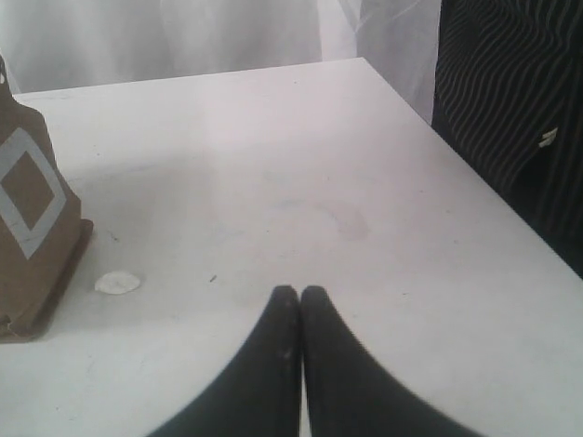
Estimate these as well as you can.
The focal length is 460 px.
Q1. Can you tell how far the spot located at [32, 248] is from the camera (centimeters)? Roughly is fine.
A1. 31 centimeters

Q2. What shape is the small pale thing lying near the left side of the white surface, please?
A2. Roughly oval.

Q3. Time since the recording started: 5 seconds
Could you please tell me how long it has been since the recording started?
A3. 5 seconds.

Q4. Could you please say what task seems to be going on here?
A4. No clear task is visible.

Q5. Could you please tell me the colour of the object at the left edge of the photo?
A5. It is brown, with a pale grey patch on it.

